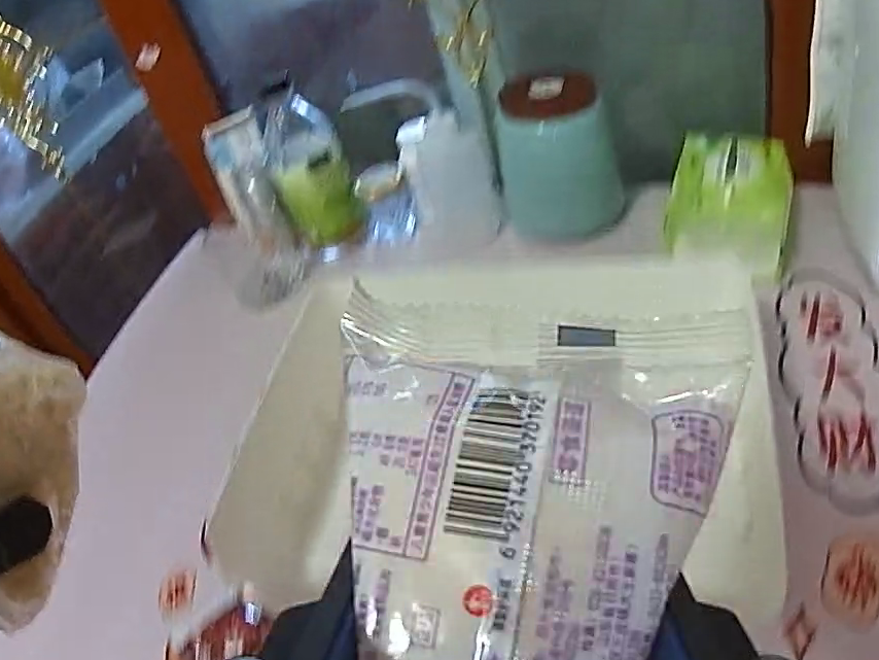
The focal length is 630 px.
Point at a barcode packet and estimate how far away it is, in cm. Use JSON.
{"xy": [534, 476], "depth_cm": 9.7}
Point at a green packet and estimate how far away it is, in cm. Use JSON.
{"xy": [735, 182], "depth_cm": 46.3}
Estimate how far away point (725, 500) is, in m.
0.371
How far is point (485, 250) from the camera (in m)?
0.585
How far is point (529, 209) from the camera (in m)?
0.556
